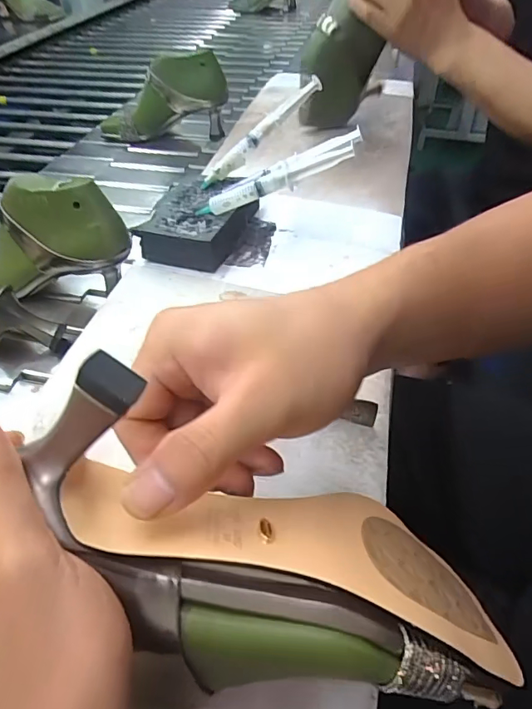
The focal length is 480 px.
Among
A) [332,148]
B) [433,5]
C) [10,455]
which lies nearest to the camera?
[10,455]

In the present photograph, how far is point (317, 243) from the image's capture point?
493mm

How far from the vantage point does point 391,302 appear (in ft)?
0.706

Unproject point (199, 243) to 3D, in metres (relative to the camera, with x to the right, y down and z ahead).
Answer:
(-0.060, -0.100, 0.438)

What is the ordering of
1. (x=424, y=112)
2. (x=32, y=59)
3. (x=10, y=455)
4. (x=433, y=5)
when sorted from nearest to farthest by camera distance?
1. (x=10, y=455)
2. (x=433, y=5)
3. (x=32, y=59)
4. (x=424, y=112)

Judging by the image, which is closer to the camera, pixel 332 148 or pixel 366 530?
pixel 366 530

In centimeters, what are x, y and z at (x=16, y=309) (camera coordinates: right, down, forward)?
(-22.7, -4.1, 43.8)

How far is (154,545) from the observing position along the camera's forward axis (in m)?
0.165

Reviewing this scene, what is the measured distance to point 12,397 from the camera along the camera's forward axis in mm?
422

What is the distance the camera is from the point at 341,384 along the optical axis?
194 millimetres

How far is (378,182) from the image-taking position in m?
0.581

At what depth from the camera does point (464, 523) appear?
19.45 inches

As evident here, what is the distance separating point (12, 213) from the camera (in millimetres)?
452

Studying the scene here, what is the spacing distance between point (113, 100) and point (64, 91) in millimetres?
151

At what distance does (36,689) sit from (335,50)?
707mm

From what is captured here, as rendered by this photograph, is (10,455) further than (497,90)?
No

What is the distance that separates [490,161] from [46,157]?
88.2 cm

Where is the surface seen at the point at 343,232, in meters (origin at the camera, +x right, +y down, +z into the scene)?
(0.082, -0.128, 0.510)

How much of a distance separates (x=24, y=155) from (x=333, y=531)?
2.798 ft

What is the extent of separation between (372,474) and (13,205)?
0.395m

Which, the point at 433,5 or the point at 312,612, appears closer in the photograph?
the point at 312,612

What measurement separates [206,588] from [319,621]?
4.1 centimetres

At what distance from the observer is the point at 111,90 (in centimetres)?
107.0
